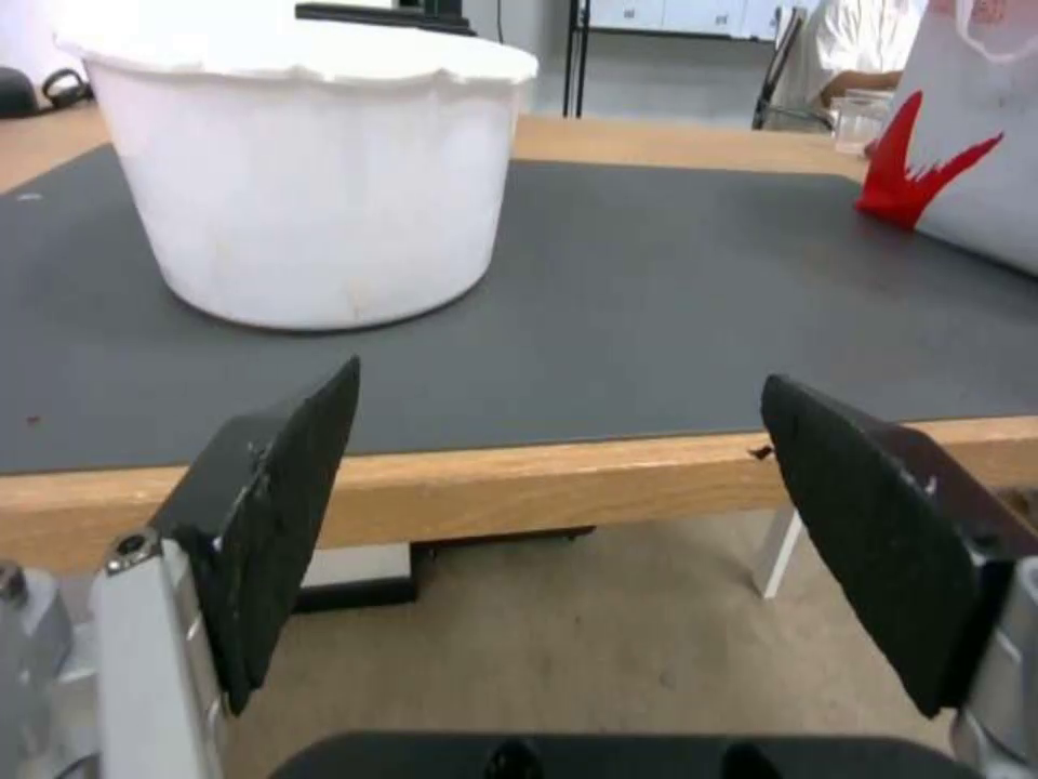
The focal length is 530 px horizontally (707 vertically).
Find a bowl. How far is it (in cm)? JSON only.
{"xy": [314, 184], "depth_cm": 23.3}
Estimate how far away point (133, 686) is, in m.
0.061
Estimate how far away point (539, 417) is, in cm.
23.2
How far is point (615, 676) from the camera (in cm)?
105.4
